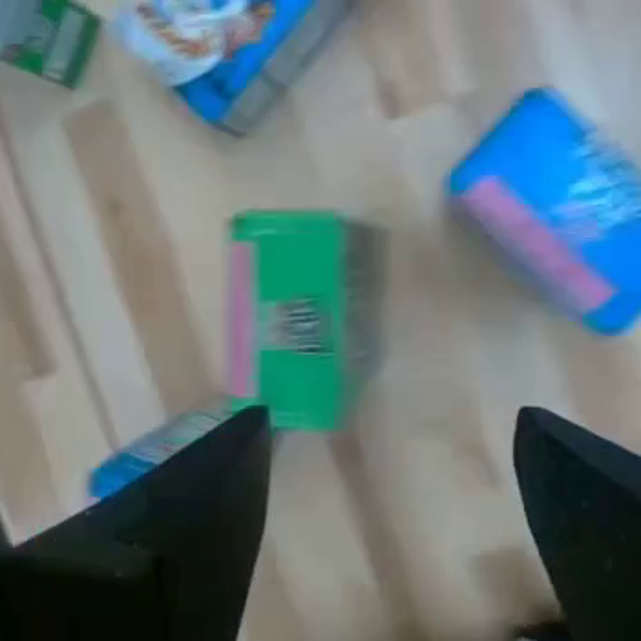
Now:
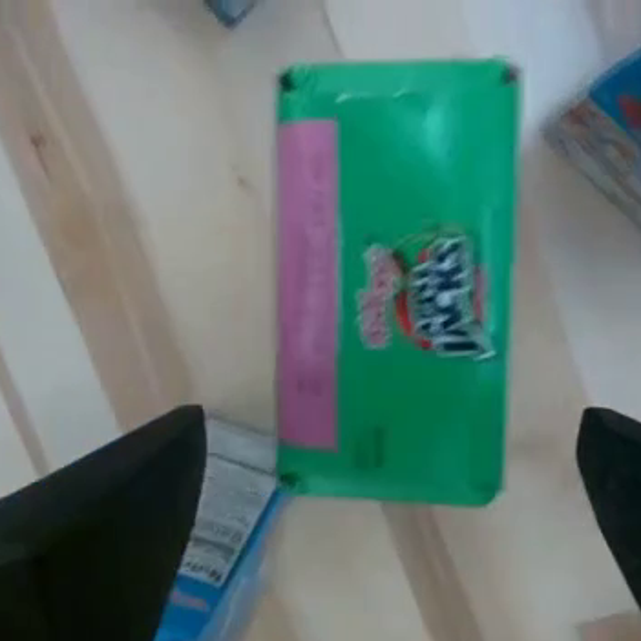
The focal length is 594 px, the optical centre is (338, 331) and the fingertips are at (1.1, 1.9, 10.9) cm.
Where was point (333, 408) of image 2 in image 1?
[255, 377]
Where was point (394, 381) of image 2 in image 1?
[285, 365]
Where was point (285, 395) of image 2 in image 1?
[236, 367]
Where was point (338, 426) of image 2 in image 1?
[257, 386]
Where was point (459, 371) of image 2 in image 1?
[315, 361]
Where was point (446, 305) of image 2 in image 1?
[308, 329]
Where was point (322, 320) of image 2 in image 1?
[248, 336]
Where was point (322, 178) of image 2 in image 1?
[248, 271]
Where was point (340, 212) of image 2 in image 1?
[258, 287]
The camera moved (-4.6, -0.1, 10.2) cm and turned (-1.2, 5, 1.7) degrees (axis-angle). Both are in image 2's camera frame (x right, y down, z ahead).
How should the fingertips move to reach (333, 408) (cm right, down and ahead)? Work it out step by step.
In image 1: (255, 377)
Lens distortion: small
With the camera's turn undone = (255, 377) rotated by (1.2, -5, -1.7) degrees = (203, 368)
Disparity in x = 203 - 333 = -130 px
Pixels from centre = 203 - 338 = -135 px
Depth = (focal length × move right - pixels from centre × move ahead) / disparity = (594 × (-4.6) - (-135) × 10.2) / (-130) = (-2732.4 - (-1377)) / (-130) = -1355.4 / (-130) = 10.4 cm
Right of the camera = (x - centre x) × depth / focal length = (333 - 338) × 10.4 / 594 = -0.1 cm
Down from the camera = (y - centre y) × depth / focal length = (408 - 331) × 10.4 / 594 = 1.3 cm
From the fingertips = (right, down, depth) - fingertips = (-0.1, 1.3, 10.4) - (1.1, 1.9, 10.9) = (-1.2, -0.6, -0.5) cm
Between the fingers? yes
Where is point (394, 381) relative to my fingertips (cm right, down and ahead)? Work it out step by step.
In image 1: (285, 365)
Lens distortion: small
With the camera's turn undone = (285, 365) rotated by (1.2, -5, -1.7) degrees = (233, 355)
Disparity in x = 233 - 394 = -161 px
Pixels from centre = 233 - 338 = -105 px
Depth = (focal length × move right - pixels from centre × move ahead) / disparity = (594 × (-4.6) - (-105) × 10.2) / (-161) = (-2732.4 - (-1071)) / (-161) = -1661.4 / (-161) = 10.3 cm
Right of the camera = (x - centre x) × depth / focal length = (394 - 338) × 10.3 / 594 = 1.0 cm
Down from the camera = (y - centre y) × depth / focal length = (381 - 331) × 10.3 / 594 = 0.9 cm
From the fingertips = (right, down, depth) - fingertips = (1.0, 0.9, 10.3) - (1.1, 1.9, 10.9) = (-0.1, -1.0, -0.6) cm
Between the fingers? maybe
